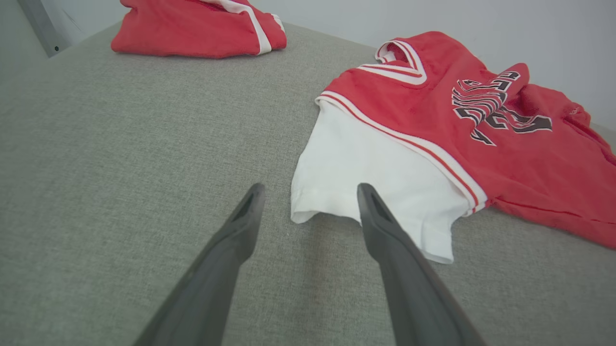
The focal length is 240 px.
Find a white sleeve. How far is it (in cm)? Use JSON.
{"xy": [385, 168], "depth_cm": 15.8}
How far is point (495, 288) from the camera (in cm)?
14.3
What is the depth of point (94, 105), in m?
0.172
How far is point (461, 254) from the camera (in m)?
0.150
